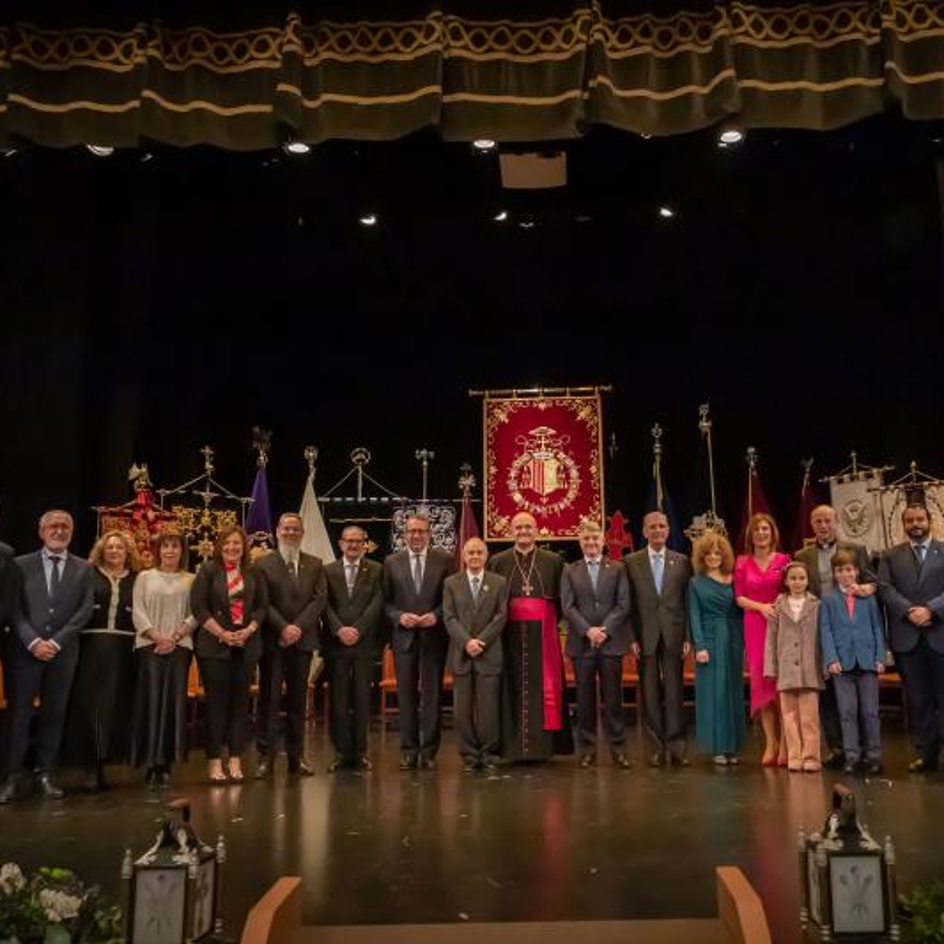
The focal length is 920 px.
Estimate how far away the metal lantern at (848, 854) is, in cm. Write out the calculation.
Edges: (844, 784), (849, 943)
Real size: about 33.3 cm
Apparent size = sqrt((849 - 844)^2 + (943 - 784)^2) = 159 px
Depth = focal length * real size / apparent size = 920 * 33.3 / 159 = 192.7 cm
